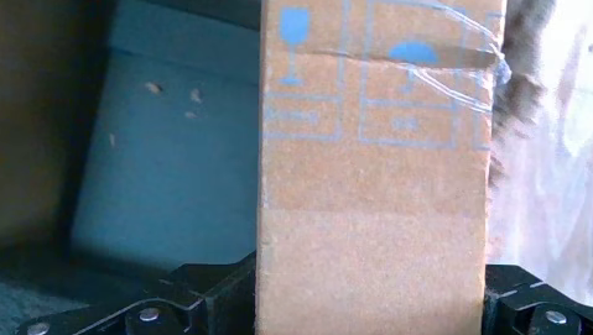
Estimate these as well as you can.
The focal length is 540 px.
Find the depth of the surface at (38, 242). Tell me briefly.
The depth is 46.5 cm.
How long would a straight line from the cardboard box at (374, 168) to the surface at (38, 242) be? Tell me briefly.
42.5 cm or so.
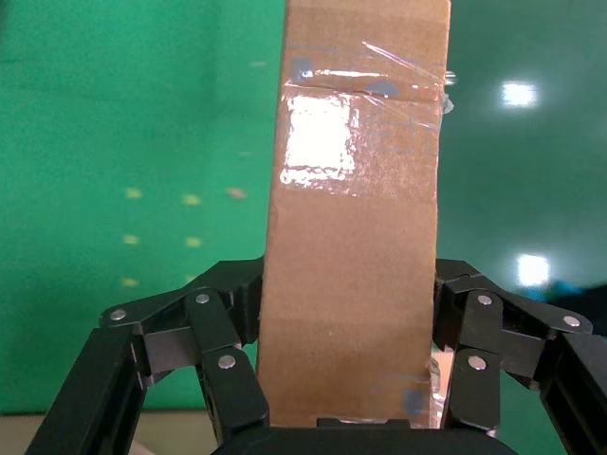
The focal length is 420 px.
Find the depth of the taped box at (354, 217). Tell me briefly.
The depth is 12.1 cm.
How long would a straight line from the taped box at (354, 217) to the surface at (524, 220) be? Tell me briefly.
64.0 cm or so.
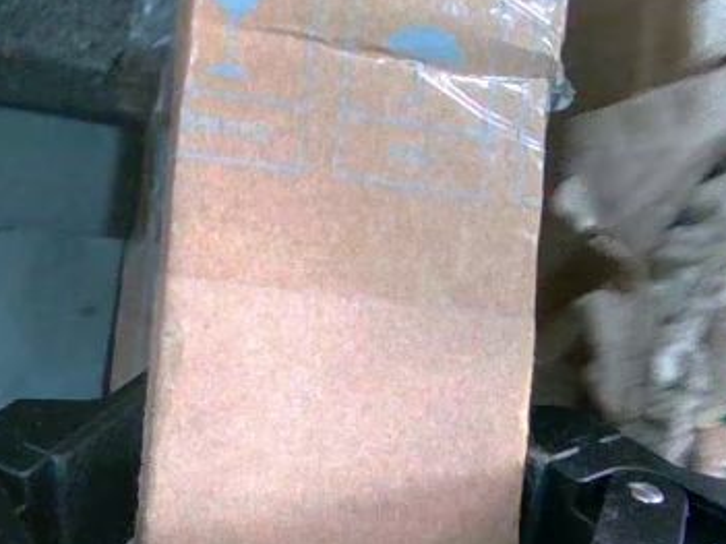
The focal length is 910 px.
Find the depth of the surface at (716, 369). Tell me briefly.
The depth is 13.7 cm.
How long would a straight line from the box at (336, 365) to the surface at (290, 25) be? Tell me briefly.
4.5 cm or so.
